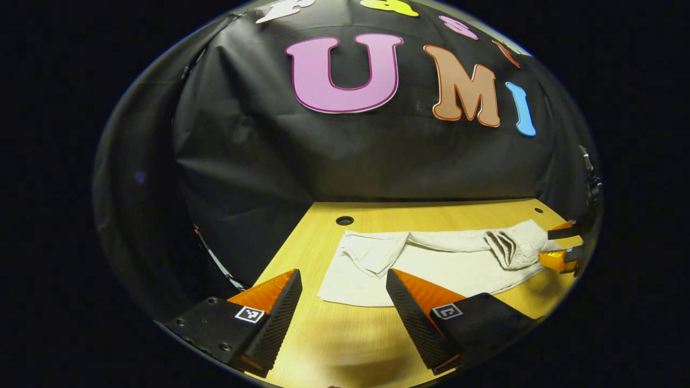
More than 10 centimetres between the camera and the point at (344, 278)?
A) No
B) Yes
B
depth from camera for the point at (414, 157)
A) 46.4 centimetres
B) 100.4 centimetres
A
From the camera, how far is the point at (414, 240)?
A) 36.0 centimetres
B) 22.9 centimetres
A
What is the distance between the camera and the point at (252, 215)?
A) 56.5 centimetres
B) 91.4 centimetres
A
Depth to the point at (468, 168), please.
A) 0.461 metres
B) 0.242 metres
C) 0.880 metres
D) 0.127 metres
A
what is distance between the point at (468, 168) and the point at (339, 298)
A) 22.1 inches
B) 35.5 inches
A
